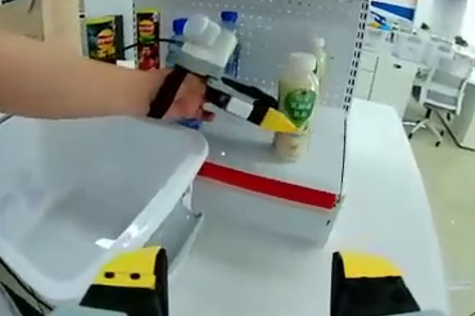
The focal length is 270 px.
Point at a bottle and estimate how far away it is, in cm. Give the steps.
Pixel: (298, 85)
Edges: (279, 105), (314, 108)
Span in pixels = sqrt((314 - 279)**2 + (108 - 105)**2) = 35 px
Real span ~ 5.3 cm
Distance from the camera = focal length * real span / span in pixels = 270 * 5.3 / 35 = 40.9 cm
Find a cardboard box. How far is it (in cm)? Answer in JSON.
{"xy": [46, 17], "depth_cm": 76.2}
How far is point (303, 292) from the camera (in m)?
0.387
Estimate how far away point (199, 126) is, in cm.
52.1
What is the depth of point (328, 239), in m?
0.475
